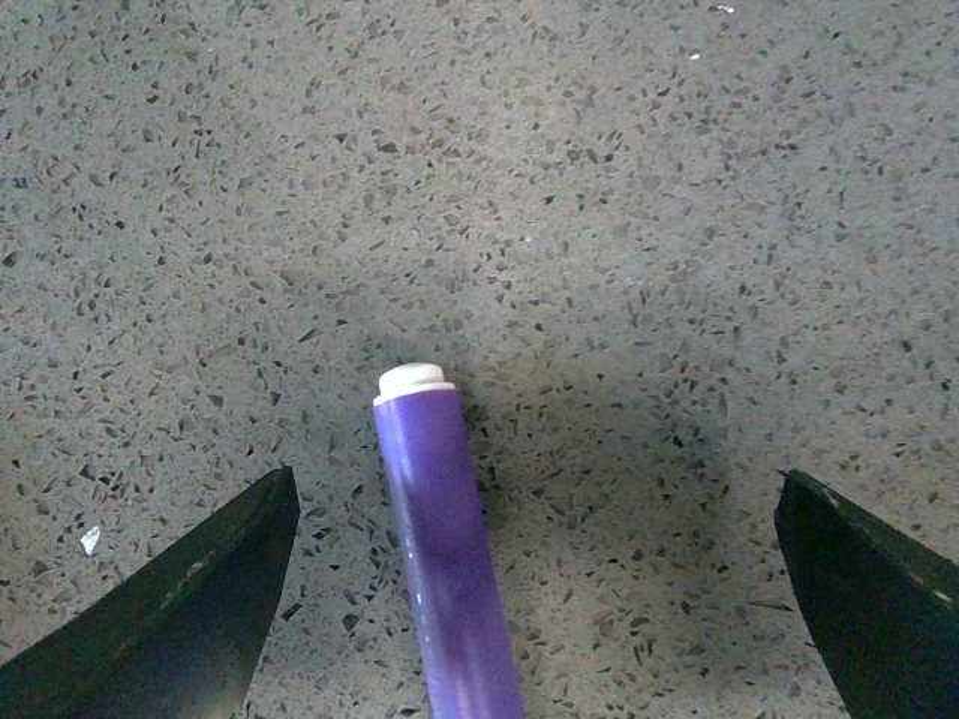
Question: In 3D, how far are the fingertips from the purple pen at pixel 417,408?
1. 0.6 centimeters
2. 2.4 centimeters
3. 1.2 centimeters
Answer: 2

